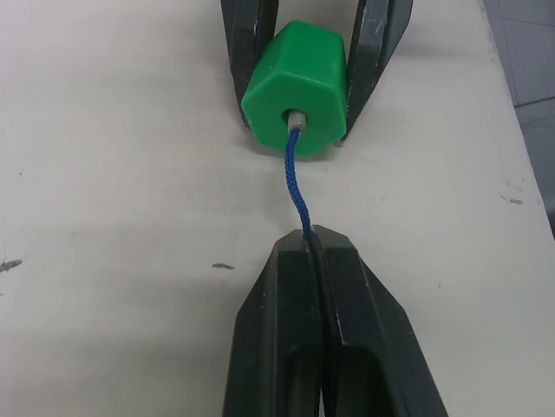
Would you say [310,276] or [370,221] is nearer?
[310,276]

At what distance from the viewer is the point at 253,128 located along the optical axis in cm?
10.4

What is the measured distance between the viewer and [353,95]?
104 millimetres

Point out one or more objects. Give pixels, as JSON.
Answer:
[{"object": "lace", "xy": [292, 183]}]

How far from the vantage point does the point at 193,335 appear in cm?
8.8

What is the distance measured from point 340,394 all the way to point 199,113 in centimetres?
9.7

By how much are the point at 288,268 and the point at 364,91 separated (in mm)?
62

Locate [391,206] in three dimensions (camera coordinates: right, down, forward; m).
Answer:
(0.036, 0.000, 0.107)

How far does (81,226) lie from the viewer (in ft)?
0.34

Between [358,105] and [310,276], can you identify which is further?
[358,105]

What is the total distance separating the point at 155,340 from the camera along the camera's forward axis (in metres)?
0.09

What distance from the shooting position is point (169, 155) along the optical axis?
11.3 centimetres

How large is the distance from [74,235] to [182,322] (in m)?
0.04

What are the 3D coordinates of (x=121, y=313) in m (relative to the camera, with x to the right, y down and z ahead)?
(-0.042, 0.028, 0.091)

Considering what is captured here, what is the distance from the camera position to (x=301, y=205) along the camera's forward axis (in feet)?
0.29

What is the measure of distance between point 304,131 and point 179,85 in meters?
0.05

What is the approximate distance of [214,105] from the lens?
0.12m
